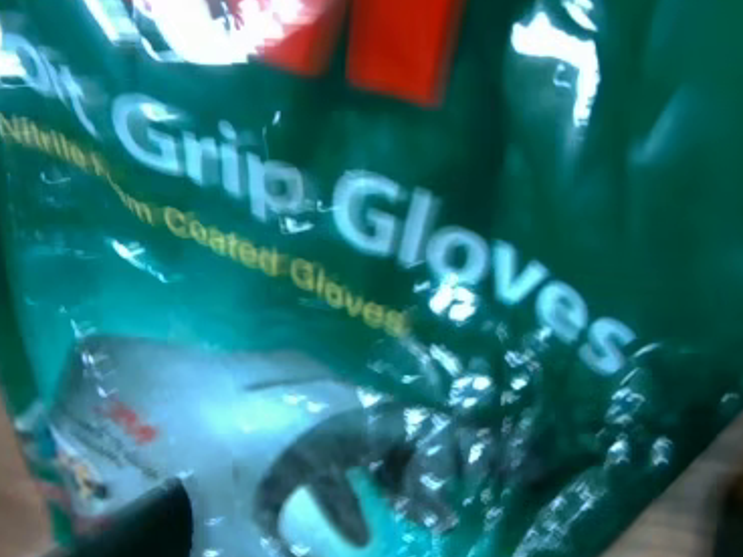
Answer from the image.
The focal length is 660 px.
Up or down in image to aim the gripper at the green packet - Up.
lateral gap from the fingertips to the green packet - 5 millimetres left.
